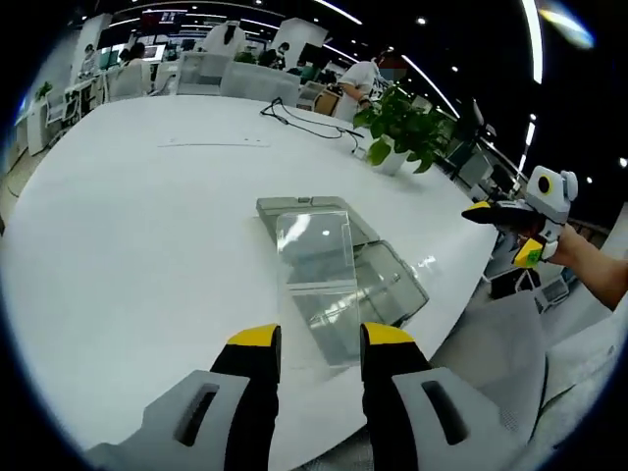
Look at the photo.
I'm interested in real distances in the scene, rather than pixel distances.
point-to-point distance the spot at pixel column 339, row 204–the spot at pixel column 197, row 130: 432 mm
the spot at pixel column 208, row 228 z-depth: 249 mm
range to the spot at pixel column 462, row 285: 400 mm
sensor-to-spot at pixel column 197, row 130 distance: 435 mm
